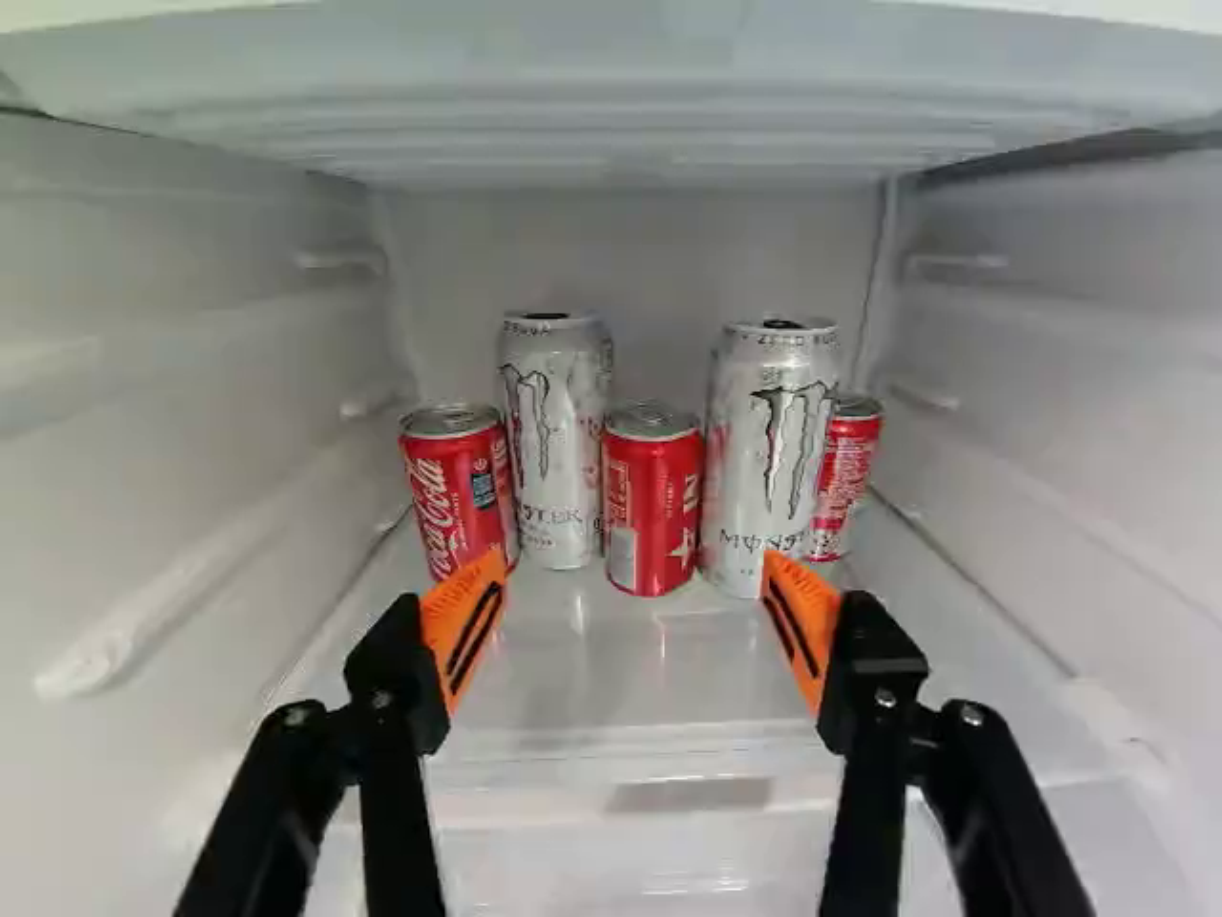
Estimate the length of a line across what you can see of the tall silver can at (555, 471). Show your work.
Physical span ≈ 15.5 cm
Opposite edges: (555, 312), (555, 568)
Span in the image = 568 − 312 = 256 px
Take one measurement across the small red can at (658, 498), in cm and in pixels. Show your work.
Physical span ≈ 5.2 cm
Opposite edges: (604, 498), (697, 498)
Span in the image = 697 − 604 = 93 px
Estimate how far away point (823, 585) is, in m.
0.16
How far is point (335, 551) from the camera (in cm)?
26.6
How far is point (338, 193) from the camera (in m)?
0.27
